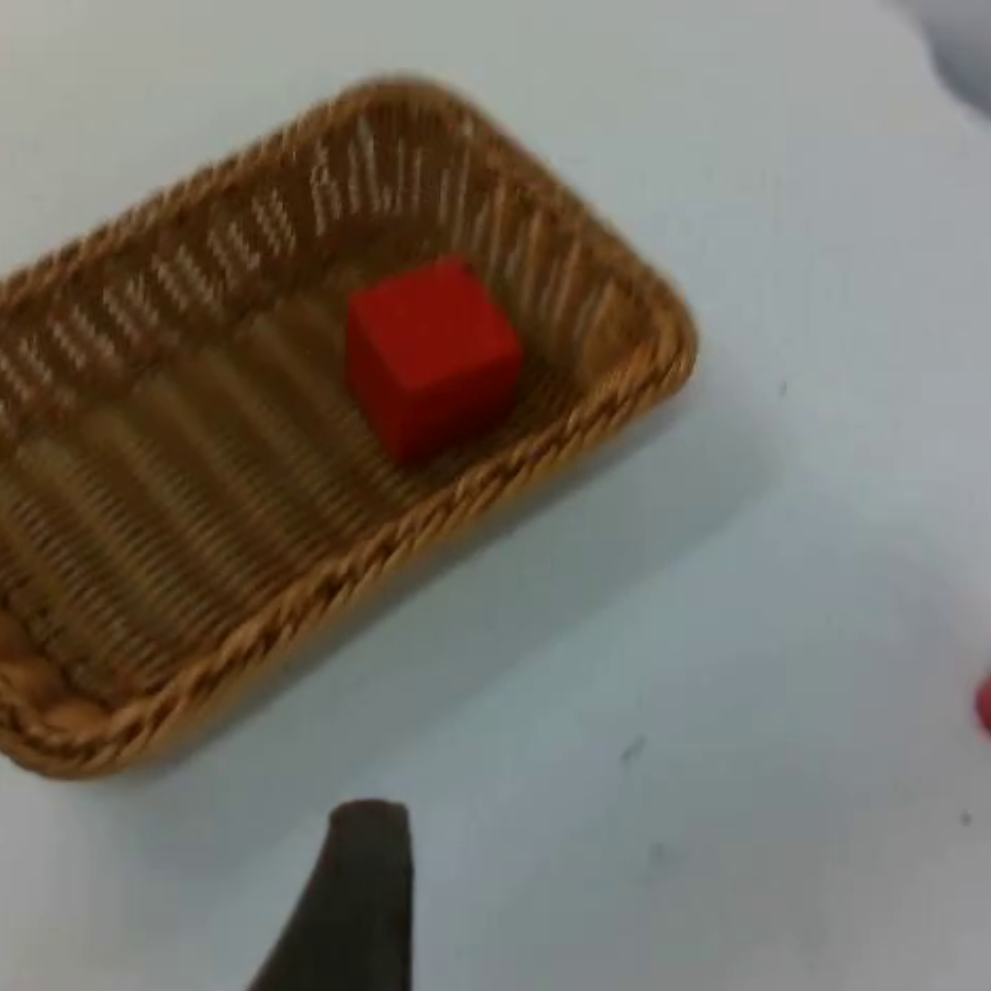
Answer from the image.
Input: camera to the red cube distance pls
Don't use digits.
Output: Four hundred sixty-six millimetres
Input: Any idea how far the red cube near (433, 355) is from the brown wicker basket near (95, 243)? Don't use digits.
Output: One hundred forty-two millimetres
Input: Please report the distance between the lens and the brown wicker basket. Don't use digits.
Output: Five hundred millimetres
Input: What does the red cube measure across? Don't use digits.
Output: Sixty-nine millimetres
